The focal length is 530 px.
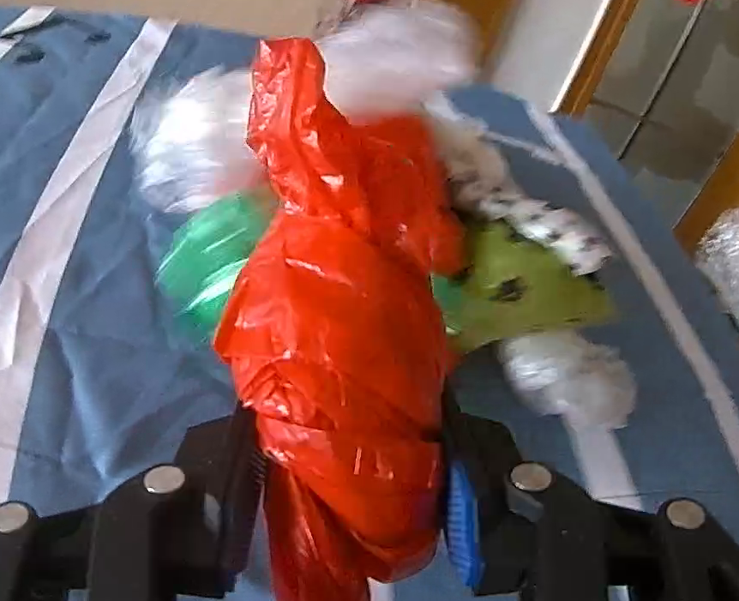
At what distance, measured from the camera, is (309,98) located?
3.93 inches

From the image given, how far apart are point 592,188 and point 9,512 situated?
47.1cm

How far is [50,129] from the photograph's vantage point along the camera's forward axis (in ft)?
0.877

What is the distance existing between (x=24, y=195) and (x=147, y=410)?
0.464 ft

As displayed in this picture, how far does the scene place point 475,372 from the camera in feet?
0.803

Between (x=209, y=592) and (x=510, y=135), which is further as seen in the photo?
(x=510, y=135)

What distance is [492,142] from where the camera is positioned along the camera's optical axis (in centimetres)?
43.0

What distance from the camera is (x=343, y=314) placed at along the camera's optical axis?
9.2 centimetres

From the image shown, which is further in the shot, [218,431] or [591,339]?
[591,339]

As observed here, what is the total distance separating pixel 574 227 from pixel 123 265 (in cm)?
22.3

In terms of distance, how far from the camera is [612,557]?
2.61 inches

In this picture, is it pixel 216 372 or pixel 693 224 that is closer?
pixel 216 372

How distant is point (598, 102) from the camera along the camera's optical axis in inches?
51.57

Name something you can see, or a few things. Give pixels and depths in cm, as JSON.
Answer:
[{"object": "red bag", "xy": [342, 345], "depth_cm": 8.9}]

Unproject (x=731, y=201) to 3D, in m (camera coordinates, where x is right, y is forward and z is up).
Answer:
(1.235, 1.458, 0.302)

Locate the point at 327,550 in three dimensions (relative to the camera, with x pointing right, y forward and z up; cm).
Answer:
(-0.7, 8.4, -4.4)

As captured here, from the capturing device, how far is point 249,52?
0.416 m
